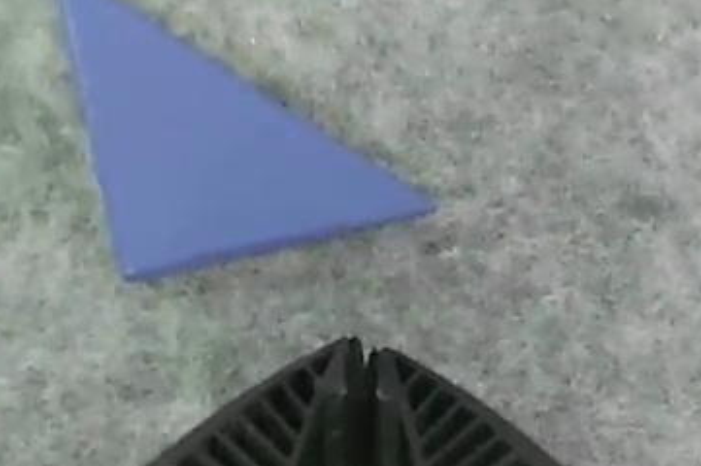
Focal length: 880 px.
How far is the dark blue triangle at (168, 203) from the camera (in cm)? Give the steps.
Real size: about 3.3 cm
Endpoints: (123, 275), (247, 80)
Size in pixels = sqrt((247 - 123)^2 + (275 - 80)^2) = 231 px
Distance = focal length * real size / size in pixels = 880 * 3.3 / 231 = 12.6 cm
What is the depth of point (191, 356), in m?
0.14
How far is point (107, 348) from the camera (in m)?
0.13
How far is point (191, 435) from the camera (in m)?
0.10
